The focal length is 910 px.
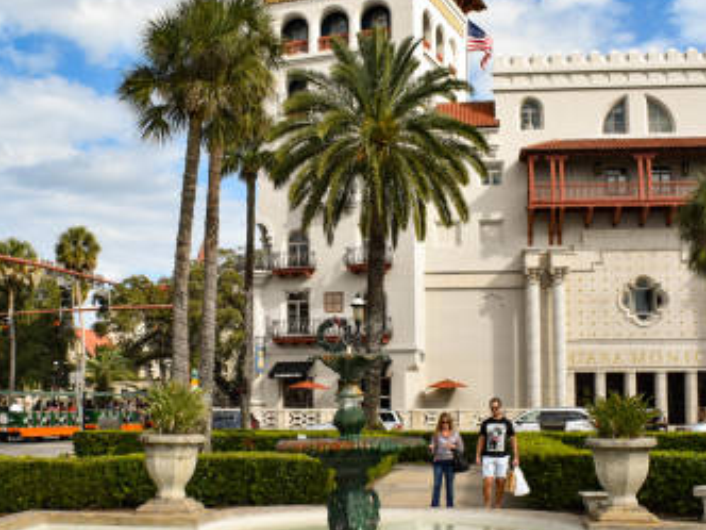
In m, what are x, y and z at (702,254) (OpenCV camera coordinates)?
(11.70, -0.34, 30.75)

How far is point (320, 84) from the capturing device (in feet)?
91.2

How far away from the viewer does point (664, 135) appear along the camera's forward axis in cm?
4196

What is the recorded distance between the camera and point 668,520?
13.3 meters

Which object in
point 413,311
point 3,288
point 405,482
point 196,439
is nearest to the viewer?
point 196,439

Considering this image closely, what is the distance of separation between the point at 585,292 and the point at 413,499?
25.6 metres

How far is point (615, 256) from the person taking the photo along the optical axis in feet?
135

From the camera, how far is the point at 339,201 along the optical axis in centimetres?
2738

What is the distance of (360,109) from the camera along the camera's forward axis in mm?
27075

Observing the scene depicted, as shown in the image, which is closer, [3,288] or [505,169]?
[505,169]

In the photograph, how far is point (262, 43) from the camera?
23.8 m

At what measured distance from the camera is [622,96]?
42255mm

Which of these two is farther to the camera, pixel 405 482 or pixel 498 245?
pixel 498 245

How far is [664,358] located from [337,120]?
2140 centimetres

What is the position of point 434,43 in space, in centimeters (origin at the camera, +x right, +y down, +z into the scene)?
(400, -1080, 4502)

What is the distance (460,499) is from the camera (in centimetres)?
1740

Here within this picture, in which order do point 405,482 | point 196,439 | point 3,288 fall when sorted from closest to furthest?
point 196,439, point 405,482, point 3,288

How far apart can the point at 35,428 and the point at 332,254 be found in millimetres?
15821

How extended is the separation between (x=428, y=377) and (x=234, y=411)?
900cm

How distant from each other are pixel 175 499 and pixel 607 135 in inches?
1319

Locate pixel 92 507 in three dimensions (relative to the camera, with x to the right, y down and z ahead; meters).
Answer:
(-4.17, 3.88, 14.28)

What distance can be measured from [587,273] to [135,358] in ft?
90.6

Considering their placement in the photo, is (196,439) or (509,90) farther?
(509,90)
